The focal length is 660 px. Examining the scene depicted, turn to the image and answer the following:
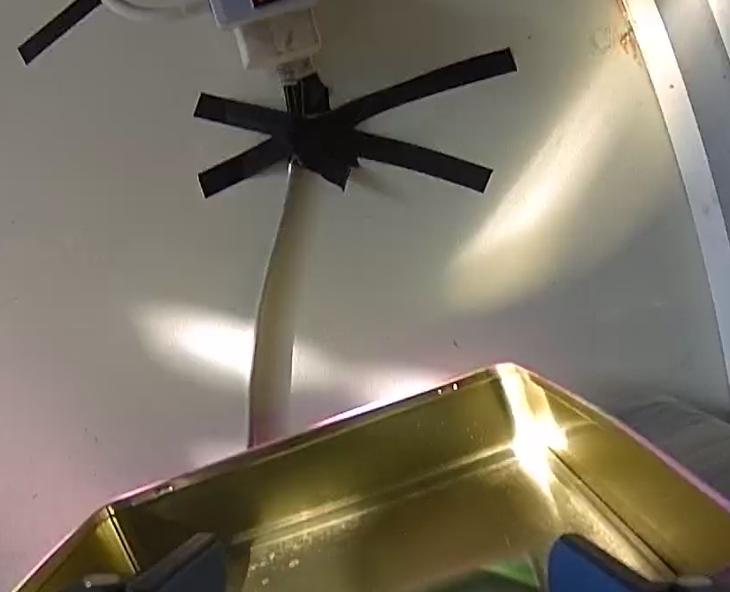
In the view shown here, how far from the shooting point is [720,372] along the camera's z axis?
48.1 cm

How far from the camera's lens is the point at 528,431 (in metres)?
0.419

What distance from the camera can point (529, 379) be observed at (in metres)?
0.381

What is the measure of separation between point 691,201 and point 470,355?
8.39 inches

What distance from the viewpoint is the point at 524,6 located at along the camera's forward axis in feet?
1.488

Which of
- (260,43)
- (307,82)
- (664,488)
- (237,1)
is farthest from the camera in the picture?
(307,82)

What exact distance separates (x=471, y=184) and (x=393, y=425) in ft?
0.584

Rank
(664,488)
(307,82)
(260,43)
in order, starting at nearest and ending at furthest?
(664,488) → (260,43) → (307,82)

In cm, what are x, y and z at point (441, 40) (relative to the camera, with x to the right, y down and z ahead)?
(5.3, -18.8, 45.3)

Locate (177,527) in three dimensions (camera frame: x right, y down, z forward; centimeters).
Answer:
(-13.5, 16.1, 43.5)

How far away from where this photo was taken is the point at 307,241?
460 millimetres

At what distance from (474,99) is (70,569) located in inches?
16.26

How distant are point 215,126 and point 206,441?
228mm

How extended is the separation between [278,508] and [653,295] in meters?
0.322

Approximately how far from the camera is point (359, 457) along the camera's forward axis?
436mm

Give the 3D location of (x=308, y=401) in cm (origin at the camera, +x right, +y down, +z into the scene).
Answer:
(-4.1, 7.5, 46.9)

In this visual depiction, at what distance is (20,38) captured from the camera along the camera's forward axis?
438 millimetres

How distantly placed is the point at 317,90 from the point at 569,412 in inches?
10.91

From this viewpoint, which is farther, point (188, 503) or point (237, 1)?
point (188, 503)

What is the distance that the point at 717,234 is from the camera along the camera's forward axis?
1.455ft

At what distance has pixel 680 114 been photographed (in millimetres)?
437

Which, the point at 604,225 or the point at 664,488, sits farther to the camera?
the point at 604,225

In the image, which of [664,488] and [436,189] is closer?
[664,488]
